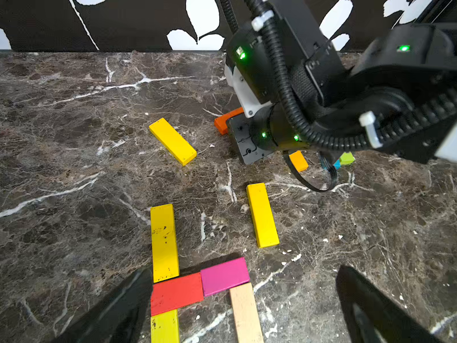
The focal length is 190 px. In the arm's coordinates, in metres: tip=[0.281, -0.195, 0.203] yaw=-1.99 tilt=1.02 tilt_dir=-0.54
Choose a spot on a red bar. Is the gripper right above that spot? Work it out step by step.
Red bar: pixel (178, 292)
Where the gripper would land: (216, 284)
Error right in the image ≈ -0.046 m
Error up in the image ≈ -0.007 m
Image right, in the arm's axes = (cos(yaw), sin(yaw)) = (cos(-1.99), sin(-1.99)) = (-0.407, -0.913)
Image up, in the arm's axes = (-sin(yaw), cos(yaw)) = (0.913, -0.407)
Move = error right × image right + error up × image up = -0.046 × (-0.407, -0.913) + (-0.007) × (0.913, -0.407) = (0.012, 0.045) m
New position = tip + move = (0.281, -0.195) + (0.012, 0.045) = (0.293, -0.150) m
Length of the move = √(0.012² + 0.045²) = 0.047 m
Lined up (within 0.02 m)? 0.047 ≥ 0.02, so no
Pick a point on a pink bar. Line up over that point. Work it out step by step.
Pink bar: pixel (226, 275)
Where the gripper would land: (216, 284)
Error right in the image ≈ 0.011 m
Error up in the image ≈ 0.009 m
Image right, in the arm's axes = (cos(yaw), sin(yaw)) = (cos(-1.99), sin(-1.99)) = (-0.407, -0.913)
Image up, in the arm's axes = (-sin(yaw), cos(yaw)) = (0.913, -0.407)
Move = error right × image right + error up × image up = 0.011 × (-0.407, -0.913) + 0.009 × (0.913, -0.407) = (0.004, -0.014) m
New position = tip + move = (0.281, -0.195) + (0.004, -0.014) = (0.285, -0.209) m
Length of the move = √(0.004² + (-0.014)²) = 0.015 m
Lined up to begin with (within 0.02 m)? 0.015 < 0.02, so yes
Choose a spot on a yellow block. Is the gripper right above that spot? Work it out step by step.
Yellow block: pixel (164, 132)
Where the gripper would land: (216, 284)
Error right in the image ≈ -0.102 m
Error up in the image ≈ 0.212 m
Image right, in the arm's axes = (cos(yaw), sin(yaw)) = (cos(-1.99), sin(-1.99)) = (-0.407, -0.913)
Image up, in the arm's axes = (-sin(yaw), cos(yaw)) = (0.913, -0.407)
Move = error right × image right + error up × image up = -0.102 × (-0.407, -0.913) + 0.212 × (0.913, -0.407) = (0.235, 0.007) m
New position = tip + move = (0.281, -0.195) + (0.235, 0.007) = (0.516, -0.188) m
Length of the move = √(0.235² + 0.007²) = 0.235 m
Lined up (within 0.02 m)? 0.235 ≥ 0.02, so no
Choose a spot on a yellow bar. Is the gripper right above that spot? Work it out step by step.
Yellow bar: pixel (163, 225)
Where the gripper would land: (216, 284)
Error right in the image ≈ -0.077 m
Error up in the image ≈ 0.065 m
Image right, in the arm's axes = (cos(yaw), sin(yaw)) = (cos(-1.99), sin(-1.99)) = (-0.407, -0.913)
Image up, in the arm's axes = (-sin(yaw), cos(yaw)) = (0.913, -0.407)
Move = error right × image right + error up × image up = -0.077 × (-0.407, -0.913) + 0.065 × (0.913, -0.407) = (0.091, 0.044) m
New position = tip + move = (0.281, -0.195) + (0.091, 0.044) = (0.372, -0.151) m
Length of the move = √(0.091² + 0.044²) = 0.101 m
Lined up (within 0.02 m)? 0.101 ≥ 0.02, so no
